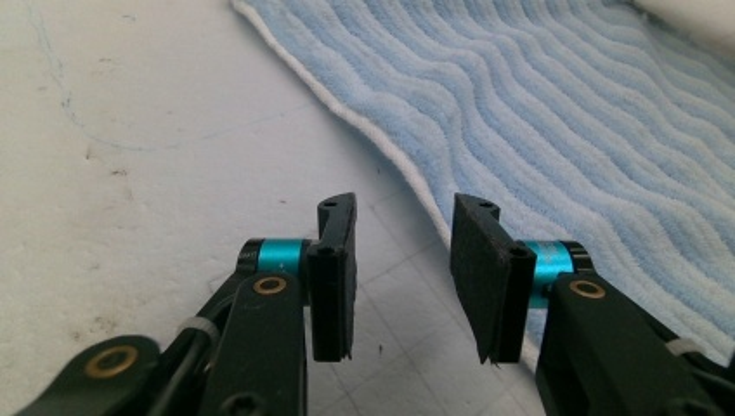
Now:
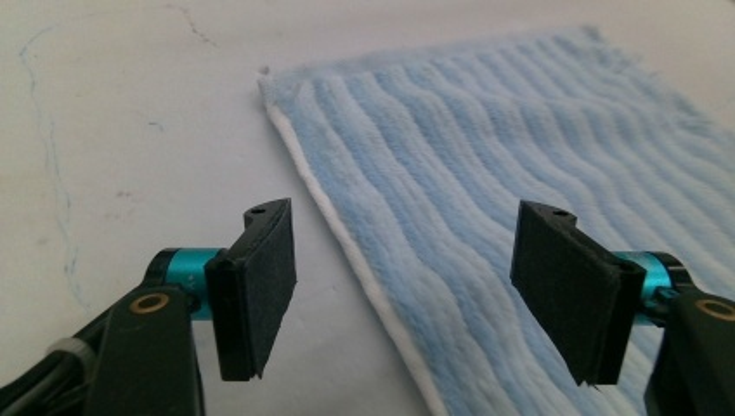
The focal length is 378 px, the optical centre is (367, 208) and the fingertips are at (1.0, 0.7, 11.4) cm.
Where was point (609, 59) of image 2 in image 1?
out of view
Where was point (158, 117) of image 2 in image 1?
[130, 10]
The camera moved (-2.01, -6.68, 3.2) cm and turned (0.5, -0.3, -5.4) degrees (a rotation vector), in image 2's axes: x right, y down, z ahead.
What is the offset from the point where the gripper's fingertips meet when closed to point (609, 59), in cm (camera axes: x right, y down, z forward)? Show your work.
In image 1: out of view, so can't triangulate
Depth ≈ 26.9 cm
Right of the camera ≈ 17.4 cm
Down from the camera ≈ -10.7 cm
Offset = (right, down, depth) - fingertips = (17.4, -10.7, 26.9) - (1.0, 0.7, 11.4) = (16.4, -11.4, 15.5) cm
Is that point where the fingertips would close? no
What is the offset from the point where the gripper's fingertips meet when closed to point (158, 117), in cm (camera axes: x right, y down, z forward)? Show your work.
In image 1: (130, 10)
Lens distortion: small
Without the rotation = (130, 10) rotated by (-0.5, 0.3, 5.4) degrees = (153, -6)
Disparity in y = -6 - 117 = -123 px
Pixels from centre = -6 - 208 = -214 px
Depth = (focal length · move down - pixels from centre · move ahead) / disparity = (378 · (-6.68) - (-214) · 3.2) / (-123) = (-2525.04 - (-684.8)) / (-123) = -1840.24 / (-123) = 15.0 cm
Right of the camera = (x - centre x) · depth / focal length = (158 - 367) · 15.0 / 378 = -8.3 cm
Down from the camera = (y - centre y) · depth / focal length = (117 - 208) · 15.0 / 378 = -3.6 cm
Offset = (right, down, depth) - fingertips = (-8.3, -3.6, 15.0) - (1.0, 0.7, 11.4) = (-9.3, -4.3, 3.6) cm
Is that point where the fingertips would close? no
